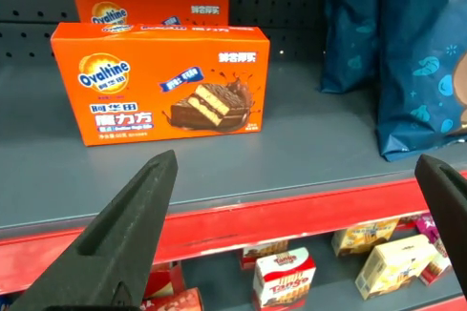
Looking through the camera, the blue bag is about 31.1 centimeters away.
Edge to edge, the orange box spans 10.6 centimeters.
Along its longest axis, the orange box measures 17.5 centimeters.
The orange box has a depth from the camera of 28.2 centimeters.
